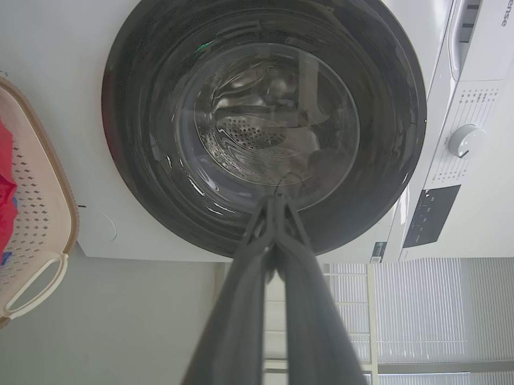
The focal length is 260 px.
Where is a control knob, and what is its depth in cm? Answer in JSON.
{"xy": [466, 141], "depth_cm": 43.3}
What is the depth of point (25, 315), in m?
0.49
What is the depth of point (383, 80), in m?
0.36
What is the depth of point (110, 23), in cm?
35.6
